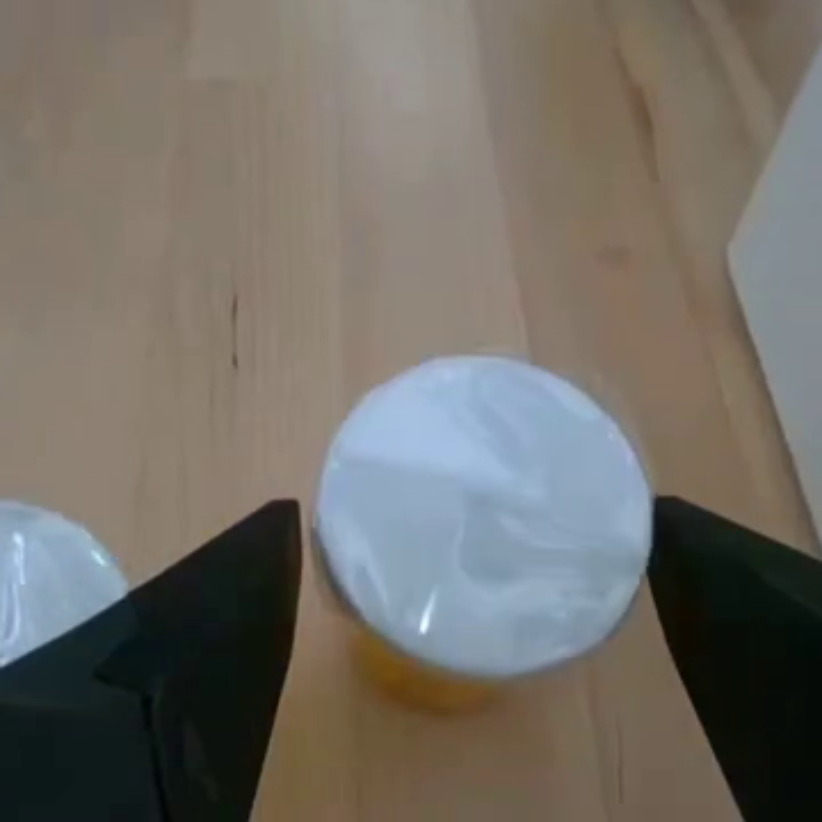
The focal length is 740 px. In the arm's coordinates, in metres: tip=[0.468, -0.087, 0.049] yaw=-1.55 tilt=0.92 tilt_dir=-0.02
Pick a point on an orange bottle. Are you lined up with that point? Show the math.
Orange bottle: pixel (482, 530)
Spot straight below the gripper: (494, 537)
Gap right in the image ≈ -0.004 m
Gap up in the image ≈ -0.006 m
Image right, in the arm's axes = (cos(yaw), sin(yaw)) = (cos(-1.55), sin(-1.55)) = (0.021, -1.000)
Image up, in the arm's axes = (-sin(yaw), cos(yaw)) = (1.000, 0.021)
Move = gap right × image right + gap up × image up = -0.004 × (0.021, -1.000) + (-0.006) × (1.000, 0.021) = (-0.006, 0.004) m
Goal = tip + move = (0.468, -0.087) + (-0.006, 0.004) = (0.462, -0.083) m
Length of the move = √((-0.006)² + 0.004²) = 0.007 m
Lined up (within 0.02 m)? 0.007 < 0.02, so yes
